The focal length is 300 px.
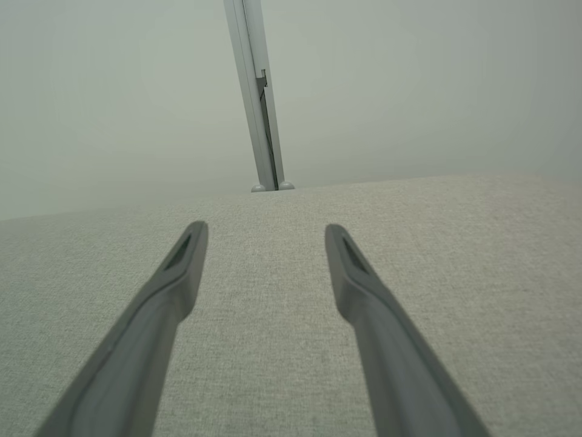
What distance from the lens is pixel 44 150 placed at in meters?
0.73

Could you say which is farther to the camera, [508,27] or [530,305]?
[508,27]

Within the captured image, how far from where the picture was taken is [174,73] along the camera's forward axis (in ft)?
2.02

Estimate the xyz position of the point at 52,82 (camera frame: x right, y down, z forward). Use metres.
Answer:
(-0.559, -0.318, 0.639)

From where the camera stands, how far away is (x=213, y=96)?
63.8 cm

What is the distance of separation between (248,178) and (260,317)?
1.785 feet

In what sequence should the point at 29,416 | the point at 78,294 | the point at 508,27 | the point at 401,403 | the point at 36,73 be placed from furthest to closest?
1. the point at 36,73
2. the point at 508,27
3. the point at 78,294
4. the point at 29,416
5. the point at 401,403

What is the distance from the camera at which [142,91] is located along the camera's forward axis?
64.0cm

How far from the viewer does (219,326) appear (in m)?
0.23

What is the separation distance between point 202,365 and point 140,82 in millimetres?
649

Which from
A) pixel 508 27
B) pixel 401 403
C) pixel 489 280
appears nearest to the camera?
pixel 401 403

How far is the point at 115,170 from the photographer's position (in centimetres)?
74.7

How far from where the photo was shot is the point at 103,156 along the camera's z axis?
0.73 m

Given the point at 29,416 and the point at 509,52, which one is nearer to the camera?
the point at 29,416

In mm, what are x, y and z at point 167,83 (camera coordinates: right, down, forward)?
(-272, -297, 628)

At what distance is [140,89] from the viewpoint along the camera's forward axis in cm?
63.8

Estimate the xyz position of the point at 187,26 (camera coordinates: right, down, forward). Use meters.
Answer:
(-0.207, -0.385, 0.570)

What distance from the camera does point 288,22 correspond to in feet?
1.83

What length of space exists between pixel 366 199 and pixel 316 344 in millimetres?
217

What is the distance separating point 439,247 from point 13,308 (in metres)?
0.41

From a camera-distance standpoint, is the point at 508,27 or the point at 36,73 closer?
the point at 508,27

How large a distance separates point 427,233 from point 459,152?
462 mm

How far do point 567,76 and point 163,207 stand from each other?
77.1 centimetres
